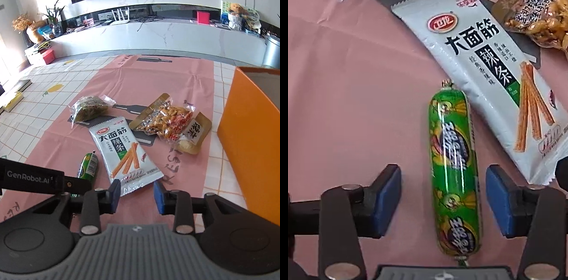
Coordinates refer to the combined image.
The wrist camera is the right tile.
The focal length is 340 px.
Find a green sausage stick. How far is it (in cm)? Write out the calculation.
Pixel: (455, 175)
Edges: (431, 173), (477, 170)
Size in pixels = √((477 − 431)² + (173 − 170)²) = 46 px
True size ≈ 2.1 cm
Distance = focal length × true size ÷ size in pixels = 340 × 2.1 ÷ 46 = 15.5 cm
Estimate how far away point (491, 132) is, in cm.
19.4
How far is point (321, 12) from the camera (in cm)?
18.2
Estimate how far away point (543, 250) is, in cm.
6.6
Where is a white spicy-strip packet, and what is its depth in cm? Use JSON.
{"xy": [488, 70], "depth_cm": 19.6}
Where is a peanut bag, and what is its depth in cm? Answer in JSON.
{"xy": [558, 17], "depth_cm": 23.0}
